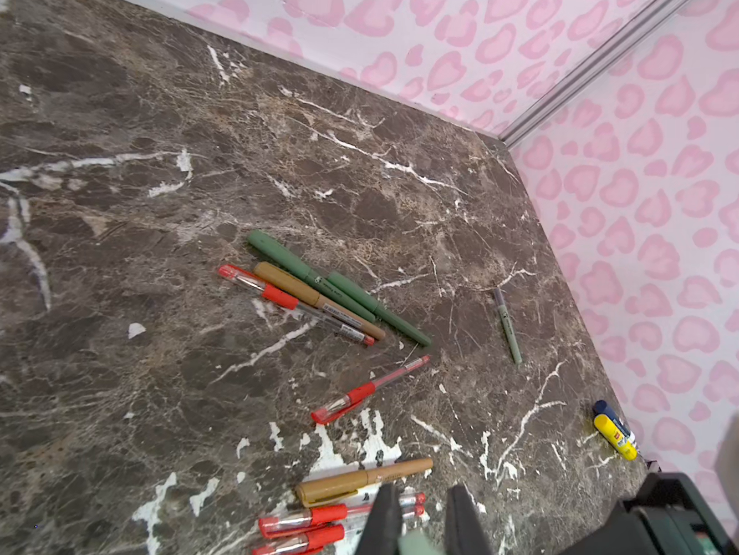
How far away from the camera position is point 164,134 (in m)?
0.344

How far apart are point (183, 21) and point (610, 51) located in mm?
715

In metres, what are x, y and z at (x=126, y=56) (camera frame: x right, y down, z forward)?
(-0.200, -0.174, 0.354)

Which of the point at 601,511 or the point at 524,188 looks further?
the point at 524,188

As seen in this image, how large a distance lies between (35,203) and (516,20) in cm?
63.0

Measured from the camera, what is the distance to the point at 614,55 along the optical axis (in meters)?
0.674

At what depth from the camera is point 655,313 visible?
66.5 centimetres

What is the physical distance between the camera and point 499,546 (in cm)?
36.5

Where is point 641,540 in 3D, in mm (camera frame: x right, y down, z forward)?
(88, 80, 106)

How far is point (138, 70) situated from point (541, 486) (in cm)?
59.1

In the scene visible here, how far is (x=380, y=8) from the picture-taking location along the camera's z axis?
19.47 inches

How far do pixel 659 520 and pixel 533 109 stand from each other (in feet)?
2.748

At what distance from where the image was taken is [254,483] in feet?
0.889

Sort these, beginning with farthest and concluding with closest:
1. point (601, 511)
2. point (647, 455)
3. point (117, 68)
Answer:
point (647, 455) > point (601, 511) > point (117, 68)

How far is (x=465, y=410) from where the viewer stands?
417mm

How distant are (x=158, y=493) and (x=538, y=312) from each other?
1.838 feet

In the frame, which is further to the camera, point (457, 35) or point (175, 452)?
point (457, 35)

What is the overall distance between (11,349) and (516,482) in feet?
1.496

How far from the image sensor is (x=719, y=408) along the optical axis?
59.6cm

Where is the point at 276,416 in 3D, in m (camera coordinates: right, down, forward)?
(-0.069, 0.101, 0.298)

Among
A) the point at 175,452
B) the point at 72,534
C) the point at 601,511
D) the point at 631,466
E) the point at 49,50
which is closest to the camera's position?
the point at 72,534

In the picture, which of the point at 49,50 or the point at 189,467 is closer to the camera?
the point at 189,467

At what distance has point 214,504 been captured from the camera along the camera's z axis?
25.3cm
